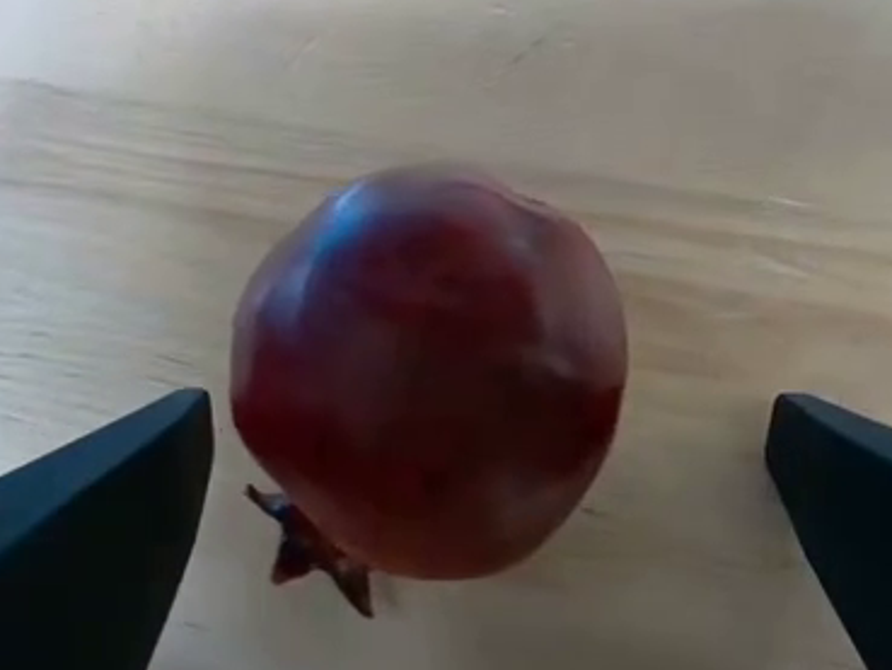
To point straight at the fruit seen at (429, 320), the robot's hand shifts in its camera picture up.
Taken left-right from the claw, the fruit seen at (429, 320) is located 0.9 cm left.
